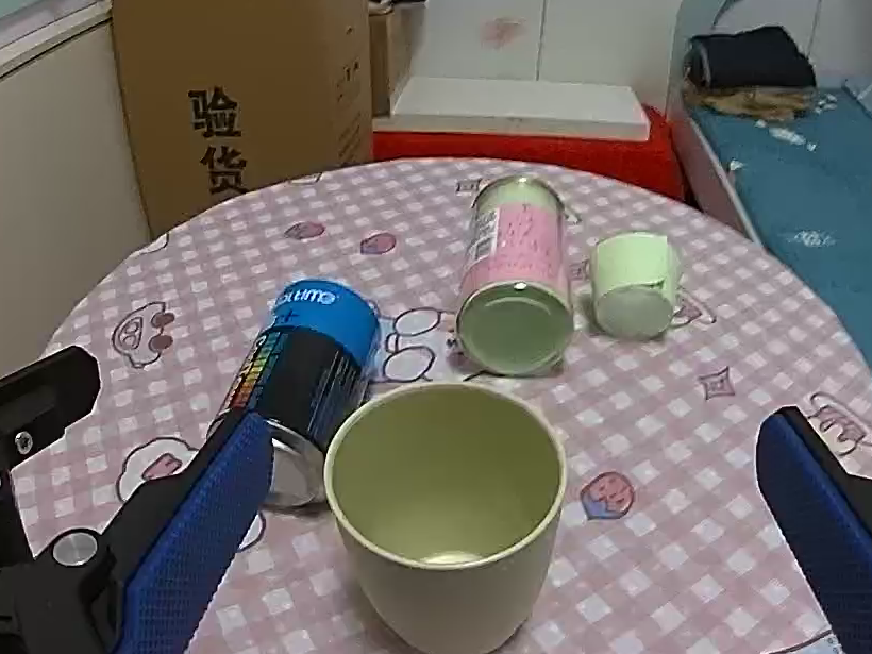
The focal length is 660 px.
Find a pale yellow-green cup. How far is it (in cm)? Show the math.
Position in the image: (634, 266)
Endpoints: (635, 232), (635, 338)
Span in pixels = 338 - 232 = 106 px
Actual span ≈ 6.8 cm
Depth = focal length * actual span / span in pixels = 660 * 6.8 / 106 = 42.3 cm
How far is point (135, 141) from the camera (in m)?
1.157
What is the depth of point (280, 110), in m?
1.120
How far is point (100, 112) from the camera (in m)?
1.050
